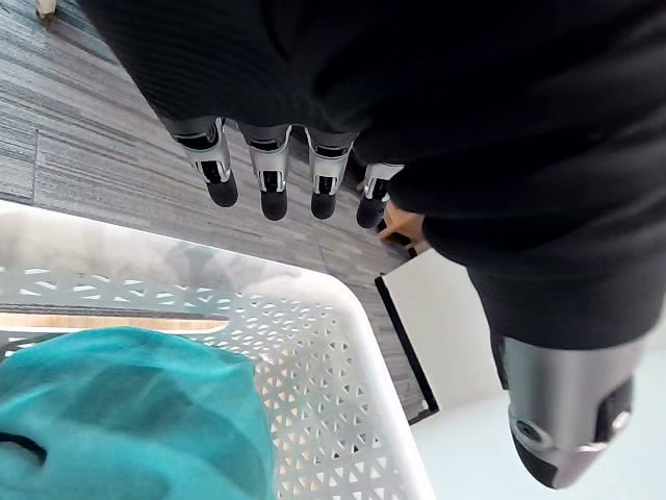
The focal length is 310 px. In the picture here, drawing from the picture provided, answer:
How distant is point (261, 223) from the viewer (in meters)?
1.037

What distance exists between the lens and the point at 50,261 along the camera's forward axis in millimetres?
87

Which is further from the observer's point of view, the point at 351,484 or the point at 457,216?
the point at 351,484

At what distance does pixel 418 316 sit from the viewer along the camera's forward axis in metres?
1.480

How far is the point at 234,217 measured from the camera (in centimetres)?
96.5

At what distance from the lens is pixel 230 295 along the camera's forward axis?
142mm

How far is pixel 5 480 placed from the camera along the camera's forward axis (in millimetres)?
83

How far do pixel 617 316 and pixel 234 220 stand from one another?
0.990 metres

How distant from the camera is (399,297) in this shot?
1.554 meters

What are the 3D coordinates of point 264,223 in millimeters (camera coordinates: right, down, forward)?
(-253, -122, 1051)

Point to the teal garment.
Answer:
(114, 416)

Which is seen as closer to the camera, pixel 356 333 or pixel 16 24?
pixel 356 333

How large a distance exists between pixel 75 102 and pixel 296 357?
94.8 cm

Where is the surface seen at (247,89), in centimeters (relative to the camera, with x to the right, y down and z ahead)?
(-1.9, -3.5, 6.5)

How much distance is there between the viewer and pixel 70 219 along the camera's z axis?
0.092 metres

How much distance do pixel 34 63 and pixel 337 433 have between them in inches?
42.45

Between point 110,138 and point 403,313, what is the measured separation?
1276 millimetres

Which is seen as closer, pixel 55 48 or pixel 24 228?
pixel 24 228
